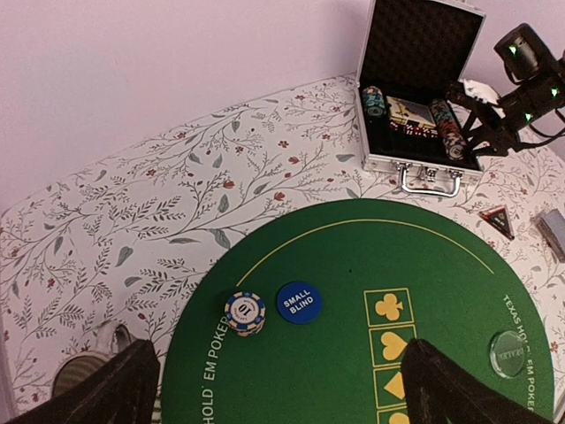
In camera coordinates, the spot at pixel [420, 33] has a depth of 423 millimeters.
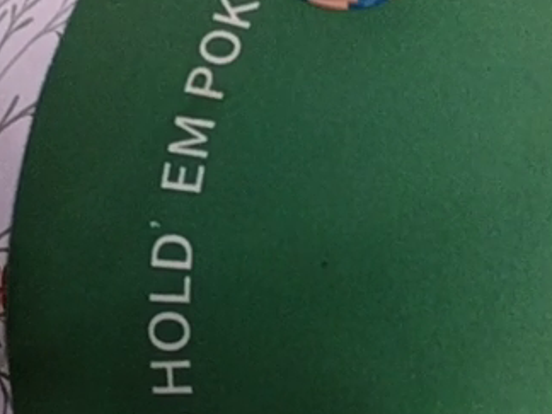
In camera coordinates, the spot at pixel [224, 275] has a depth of 134 millimeters.
